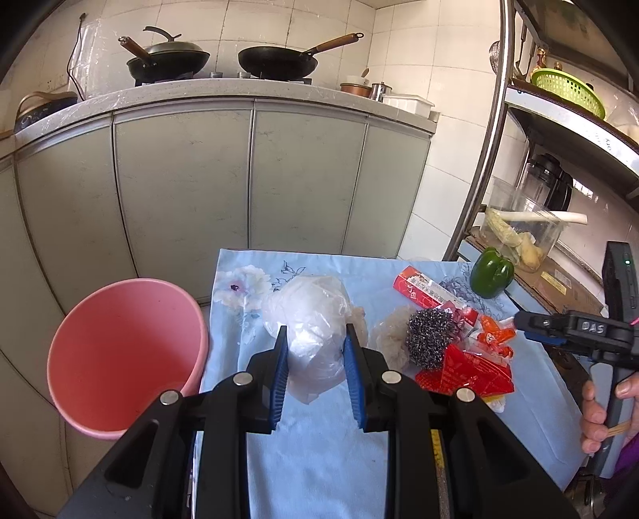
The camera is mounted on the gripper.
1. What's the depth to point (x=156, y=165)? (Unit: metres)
0.51
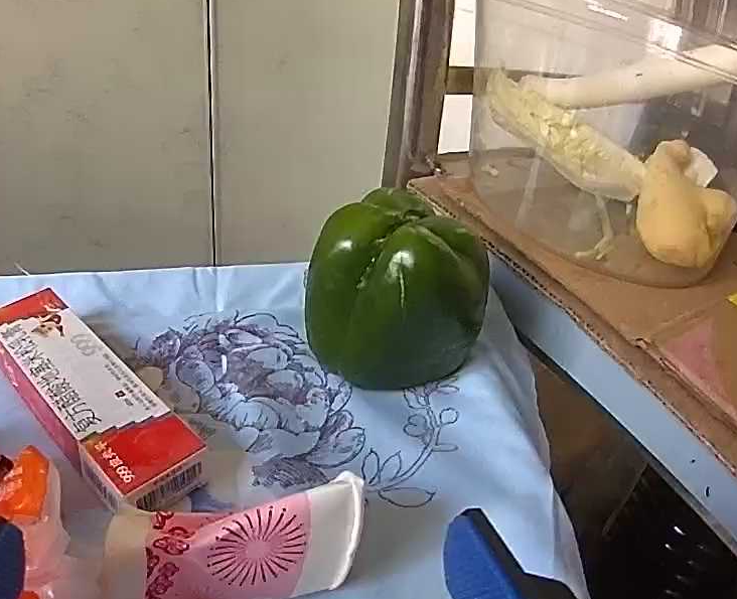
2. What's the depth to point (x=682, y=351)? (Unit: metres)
0.30
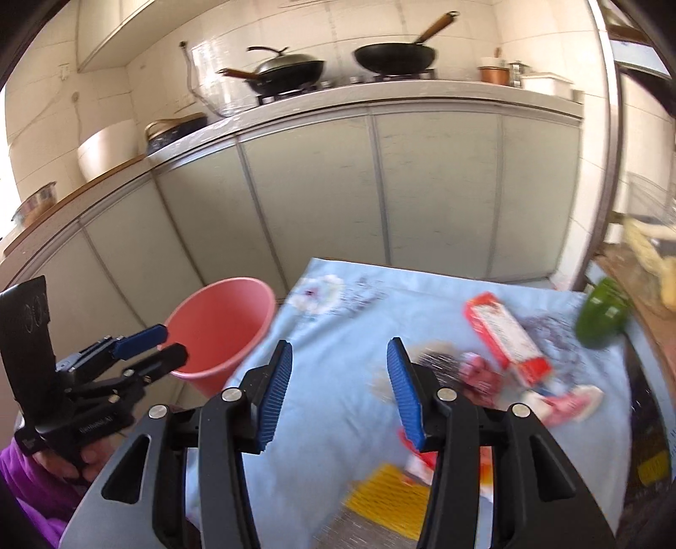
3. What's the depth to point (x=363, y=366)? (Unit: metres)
0.29
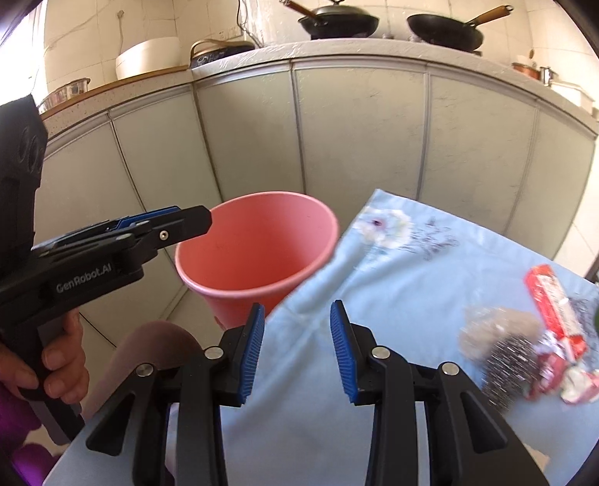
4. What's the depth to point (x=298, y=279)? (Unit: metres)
0.24
